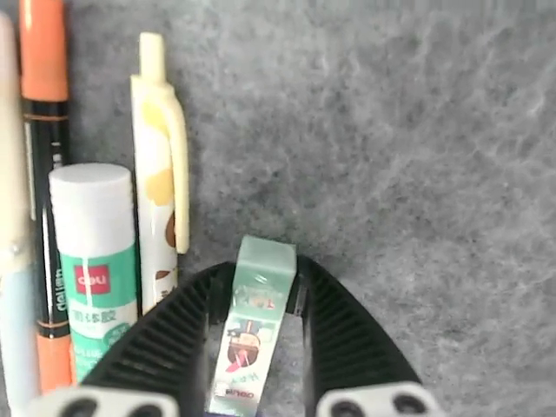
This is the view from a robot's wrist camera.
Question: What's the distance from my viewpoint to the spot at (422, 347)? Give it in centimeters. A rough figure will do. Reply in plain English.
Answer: The camera sees the spot at (422, 347) at a depth of 13 cm.

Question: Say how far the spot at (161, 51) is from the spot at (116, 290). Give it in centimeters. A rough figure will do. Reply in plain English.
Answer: Between the spot at (161, 51) and the spot at (116, 290), the distance is 7 cm.

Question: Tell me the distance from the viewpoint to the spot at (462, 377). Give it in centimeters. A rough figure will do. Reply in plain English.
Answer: From where the picture was taken, the spot at (462, 377) is about 14 cm away.

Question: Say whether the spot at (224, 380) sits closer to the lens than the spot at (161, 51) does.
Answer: No.

